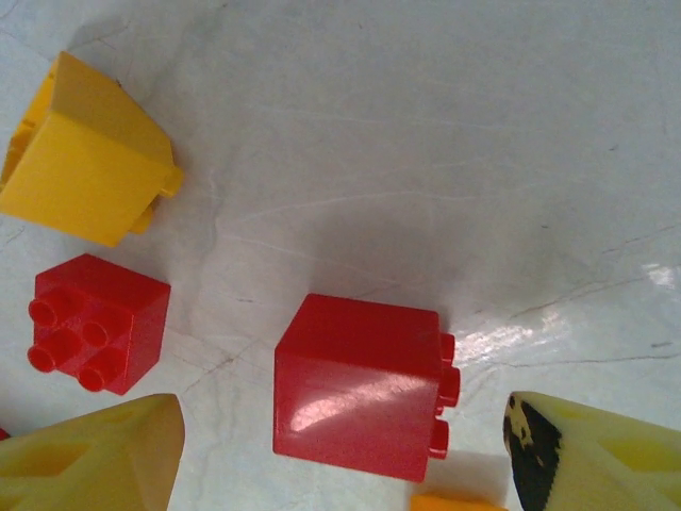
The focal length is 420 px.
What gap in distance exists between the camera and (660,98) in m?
0.09

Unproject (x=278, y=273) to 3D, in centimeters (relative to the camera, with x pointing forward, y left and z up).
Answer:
(12.4, 1.7, -0.5)

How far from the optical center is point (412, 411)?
3.69 inches

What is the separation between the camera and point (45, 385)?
158mm

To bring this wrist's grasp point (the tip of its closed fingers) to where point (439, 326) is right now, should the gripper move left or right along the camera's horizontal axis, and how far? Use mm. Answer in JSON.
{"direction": "right", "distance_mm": 26}

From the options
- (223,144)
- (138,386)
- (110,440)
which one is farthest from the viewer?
(138,386)

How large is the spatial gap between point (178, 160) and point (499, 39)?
88mm

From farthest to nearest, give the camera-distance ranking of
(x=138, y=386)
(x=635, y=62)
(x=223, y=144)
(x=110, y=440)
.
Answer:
(x=138, y=386)
(x=223, y=144)
(x=635, y=62)
(x=110, y=440)

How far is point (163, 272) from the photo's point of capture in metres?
0.13

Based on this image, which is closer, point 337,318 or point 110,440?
point 110,440

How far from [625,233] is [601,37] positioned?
0.05 metres

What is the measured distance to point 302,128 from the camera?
109mm

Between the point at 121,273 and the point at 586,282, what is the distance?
13.4 cm

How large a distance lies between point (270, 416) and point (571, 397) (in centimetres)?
9.4

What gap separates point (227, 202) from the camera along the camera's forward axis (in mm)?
120

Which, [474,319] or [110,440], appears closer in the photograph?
[110,440]

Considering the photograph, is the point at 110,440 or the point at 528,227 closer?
the point at 110,440

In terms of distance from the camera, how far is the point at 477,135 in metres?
0.10

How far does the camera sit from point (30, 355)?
122 mm

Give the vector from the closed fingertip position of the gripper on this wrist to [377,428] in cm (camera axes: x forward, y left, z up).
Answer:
(0.4, -0.8, -0.5)

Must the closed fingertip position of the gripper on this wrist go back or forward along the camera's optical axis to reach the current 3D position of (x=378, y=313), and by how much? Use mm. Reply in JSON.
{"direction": "forward", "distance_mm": 22}

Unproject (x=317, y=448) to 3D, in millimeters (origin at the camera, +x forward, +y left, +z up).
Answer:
(102, 4, -47)

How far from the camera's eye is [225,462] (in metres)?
0.15

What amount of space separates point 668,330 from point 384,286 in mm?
75

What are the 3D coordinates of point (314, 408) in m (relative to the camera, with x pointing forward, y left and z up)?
(0.098, 0.005, -0.036)

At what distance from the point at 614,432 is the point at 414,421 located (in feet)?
0.13

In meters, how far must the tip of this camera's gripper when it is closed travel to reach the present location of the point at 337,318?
0.03
